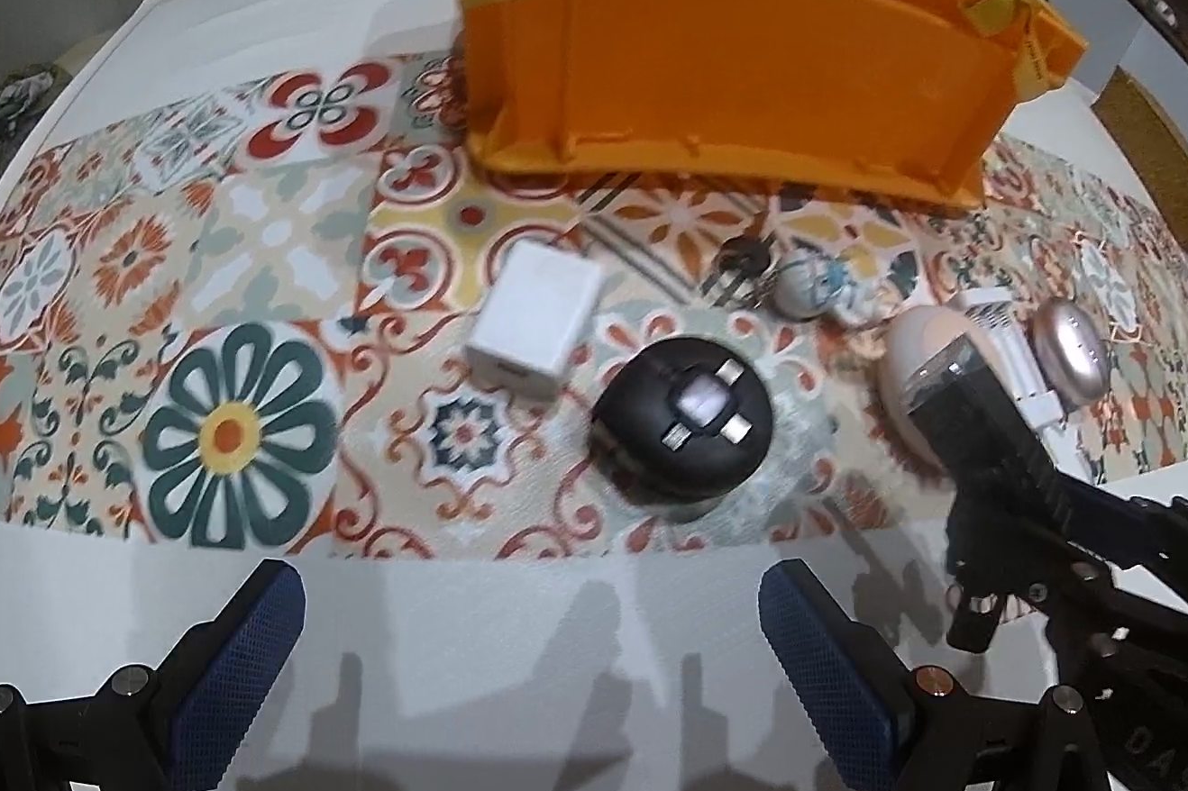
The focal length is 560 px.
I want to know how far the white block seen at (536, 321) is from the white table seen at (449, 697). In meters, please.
0.127 m.

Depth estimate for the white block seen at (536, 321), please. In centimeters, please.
18.4 cm.

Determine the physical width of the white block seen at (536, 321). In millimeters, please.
37 mm.

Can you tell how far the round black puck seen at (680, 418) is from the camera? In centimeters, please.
16.6 cm.

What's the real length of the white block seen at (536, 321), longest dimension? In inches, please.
2.1 in.

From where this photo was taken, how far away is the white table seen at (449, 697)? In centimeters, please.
15.8 cm.

